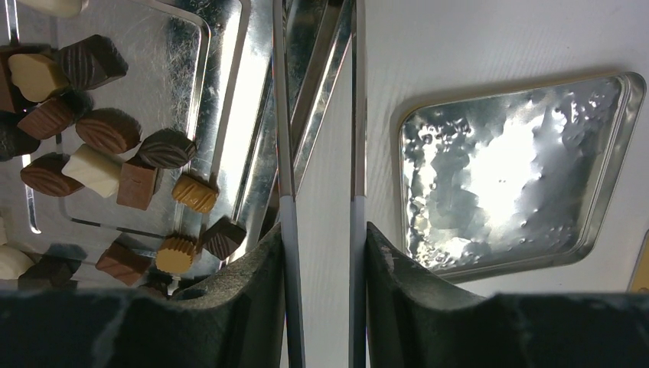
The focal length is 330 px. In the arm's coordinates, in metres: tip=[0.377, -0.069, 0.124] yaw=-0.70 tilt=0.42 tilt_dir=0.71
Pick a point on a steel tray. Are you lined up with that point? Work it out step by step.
Steel tray: pixel (512, 156)
Spot straight below the gripper: (316, 143)
Error right in the image ≈ 0.159 m
Error up in the image ≈ -0.016 m
Image right, in the arm's axes = (cos(yaw), sin(yaw)) = (cos(-0.70), sin(-0.70)) = (0.765, -0.644)
Image up, in the arm's axes = (-sin(yaw), cos(yaw)) = (0.644, 0.765)
Move = error right × image right + error up × image up = 0.159 × (0.765, -0.644) + (-0.016) × (0.644, 0.765) = (0.111, -0.115) m
Target = tip + move = (0.377, -0.069) + (0.111, -0.115) = (0.488, -0.184) m
Length of the move = √(0.111² + (-0.115)²) = 0.160 m
Lined up (within 0.02 m)? 0.160 ≥ 0.02, so no
